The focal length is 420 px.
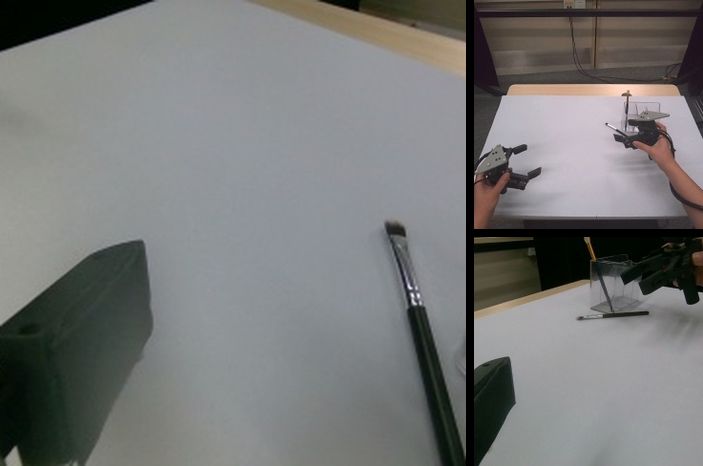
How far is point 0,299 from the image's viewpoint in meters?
0.210

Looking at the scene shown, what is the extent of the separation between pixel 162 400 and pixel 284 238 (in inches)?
3.59

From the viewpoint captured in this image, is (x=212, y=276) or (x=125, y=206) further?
(x=125, y=206)

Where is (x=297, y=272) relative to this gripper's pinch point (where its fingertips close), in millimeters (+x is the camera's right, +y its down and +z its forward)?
(5, 12, 80)

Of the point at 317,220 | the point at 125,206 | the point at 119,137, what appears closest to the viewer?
the point at 317,220

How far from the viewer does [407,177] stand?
0.222m

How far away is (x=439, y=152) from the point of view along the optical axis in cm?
23.2

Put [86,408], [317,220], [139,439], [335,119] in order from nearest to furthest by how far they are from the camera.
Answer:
[86,408] < [139,439] < [317,220] < [335,119]

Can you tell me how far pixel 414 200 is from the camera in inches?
8.20

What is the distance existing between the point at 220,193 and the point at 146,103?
0.130 metres

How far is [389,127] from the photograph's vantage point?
25.8 centimetres

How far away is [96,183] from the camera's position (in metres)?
0.265

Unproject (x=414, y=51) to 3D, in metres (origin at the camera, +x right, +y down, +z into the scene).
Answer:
(0.166, -0.167, 0.367)

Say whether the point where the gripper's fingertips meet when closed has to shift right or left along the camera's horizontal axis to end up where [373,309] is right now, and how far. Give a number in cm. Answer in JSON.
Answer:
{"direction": "right", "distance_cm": 3.4}

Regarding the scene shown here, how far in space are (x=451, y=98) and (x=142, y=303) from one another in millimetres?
268

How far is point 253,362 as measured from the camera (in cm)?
16.3

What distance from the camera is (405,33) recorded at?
0.395 meters

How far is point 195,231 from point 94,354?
149mm

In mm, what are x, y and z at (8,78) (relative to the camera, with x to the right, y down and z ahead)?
(-193, -135, 398)

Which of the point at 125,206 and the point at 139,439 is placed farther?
the point at 125,206

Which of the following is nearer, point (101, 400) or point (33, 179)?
point (101, 400)

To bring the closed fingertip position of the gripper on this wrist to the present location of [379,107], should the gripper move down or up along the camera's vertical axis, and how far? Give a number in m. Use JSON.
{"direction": "up", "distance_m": 0.092}

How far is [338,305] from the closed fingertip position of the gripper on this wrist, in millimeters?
71

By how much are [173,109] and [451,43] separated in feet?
0.872

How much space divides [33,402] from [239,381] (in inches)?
4.09

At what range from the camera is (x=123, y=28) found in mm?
456

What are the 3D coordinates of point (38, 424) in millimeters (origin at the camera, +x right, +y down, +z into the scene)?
(-28, 28, 65)
